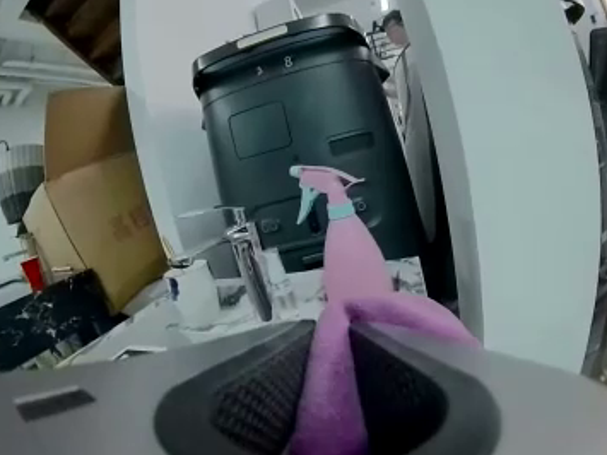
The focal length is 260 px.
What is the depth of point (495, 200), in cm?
31.2
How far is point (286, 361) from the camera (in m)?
0.087
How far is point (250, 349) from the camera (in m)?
0.077
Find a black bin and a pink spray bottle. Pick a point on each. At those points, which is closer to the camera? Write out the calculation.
Black bin: pixel (294, 93), depth ≈ 62.3 cm
Pink spray bottle: pixel (354, 267), depth ≈ 27.4 cm
Comparison: 27.4 < 62.3
Answer: pink spray bottle
